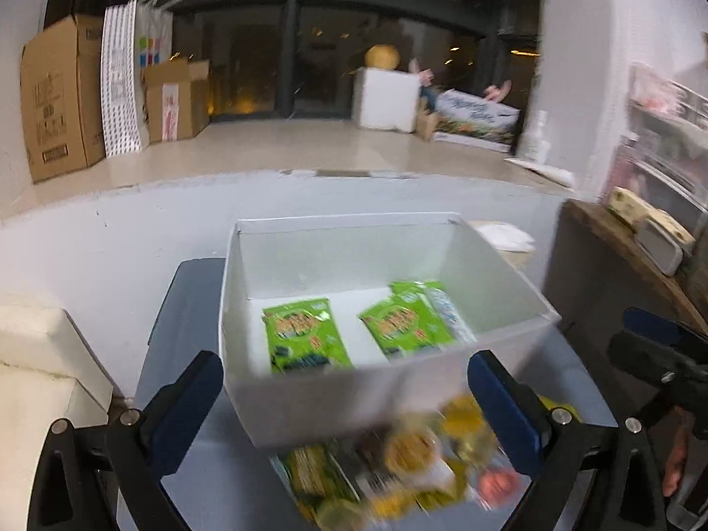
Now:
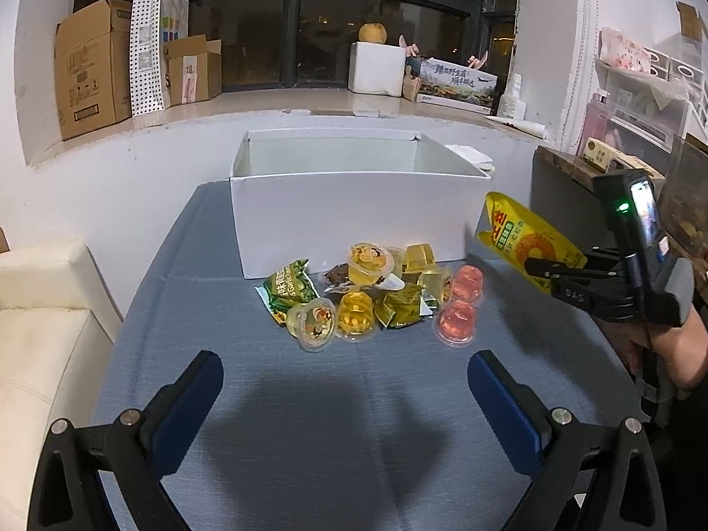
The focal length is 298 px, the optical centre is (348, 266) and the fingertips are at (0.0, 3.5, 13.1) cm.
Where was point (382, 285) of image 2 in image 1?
[426, 478]
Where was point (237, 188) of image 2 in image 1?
[236, 395]
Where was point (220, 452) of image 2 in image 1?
out of view
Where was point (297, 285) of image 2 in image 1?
[326, 482]
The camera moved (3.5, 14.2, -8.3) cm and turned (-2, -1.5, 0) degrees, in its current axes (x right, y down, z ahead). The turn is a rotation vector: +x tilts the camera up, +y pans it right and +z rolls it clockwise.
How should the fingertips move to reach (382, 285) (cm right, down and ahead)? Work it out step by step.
In image 1: (426, 478)
Lens distortion: too large to triangulate
Depth by eye ≈ 27.0 cm
Right of the camera = (x - centre x) · depth / focal length = (382 - 348) · 27.0 / 298 = 3.1 cm
Down from the camera = (y - centre y) · depth / focal length = (285 - 266) · 27.0 / 298 = 1.7 cm
From the fingertips = (right, down, depth) - fingertips = (3.1, 1.7, 27.0) - (0.0, 3.5, 13.1) = (3.1, -1.8, 13.9) cm
Between the fingers? no
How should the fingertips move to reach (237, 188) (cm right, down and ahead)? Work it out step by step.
In image 1: (236, 395)
Lens distortion: too large to triangulate
Depth by eye ≈ 25.3 cm
Right of the camera ≈ -10.1 cm
Down from the camera ≈ -7.1 cm
From the fingertips = (right, down, depth) - fingertips = (-10.1, -7.1, 25.3) - (0.0, 3.5, 13.1) = (-10.1, -10.6, 12.2) cm
Between the fingers? no
